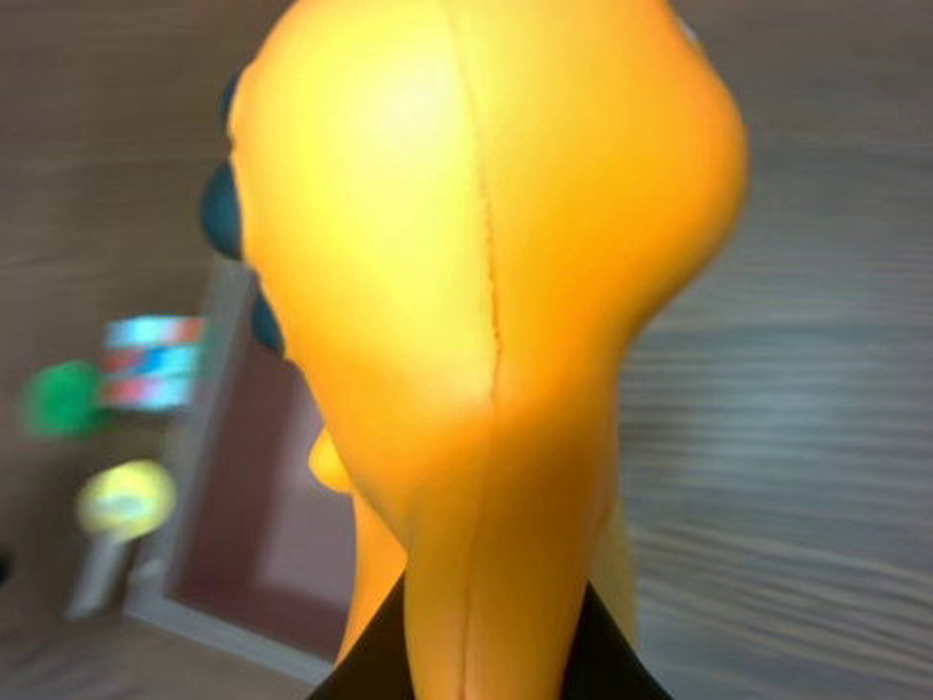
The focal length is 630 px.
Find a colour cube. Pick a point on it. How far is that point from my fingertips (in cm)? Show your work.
Where the fingertips would meet: pixel (486, 579), depth ≈ 9.5 cm
Colour cube: pixel (154, 341), depth ≈ 39.5 cm
Forward = object depth − fingertip depth = 39.5 − 9.5 = 30.0 cm
Right of the fingertips ≈ -21.0 cm
Down from the fingertips ≈ -3.9 cm
Distance = √(forward² + right² + down²) = √(30.0² + (-21.0)² + (-3.9)²) = 36.8 cm
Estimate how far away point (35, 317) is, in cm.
51.4
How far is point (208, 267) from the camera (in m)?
0.469
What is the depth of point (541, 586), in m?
0.065
